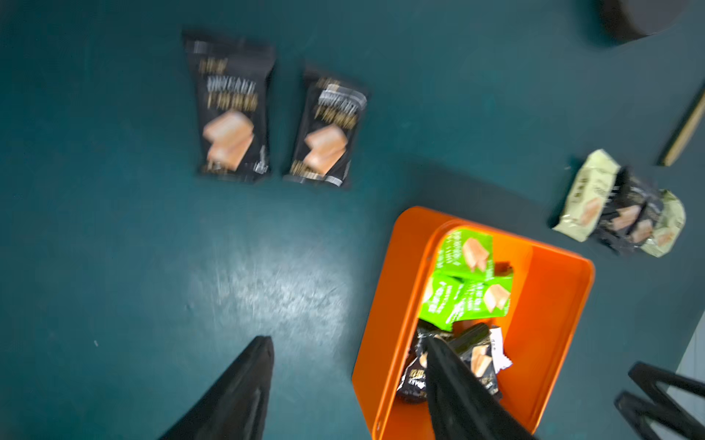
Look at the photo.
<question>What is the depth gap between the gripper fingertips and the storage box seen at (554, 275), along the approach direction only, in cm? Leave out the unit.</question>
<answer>13.7</answer>
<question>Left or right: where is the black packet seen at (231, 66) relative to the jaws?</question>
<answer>left</answer>
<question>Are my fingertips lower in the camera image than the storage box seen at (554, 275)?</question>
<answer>yes</answer>
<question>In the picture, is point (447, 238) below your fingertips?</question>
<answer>no</answer>
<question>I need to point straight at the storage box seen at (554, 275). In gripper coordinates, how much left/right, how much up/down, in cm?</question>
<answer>21.2 to the right, 8.0 down</answer>
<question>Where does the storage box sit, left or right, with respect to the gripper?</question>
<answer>right</answer>
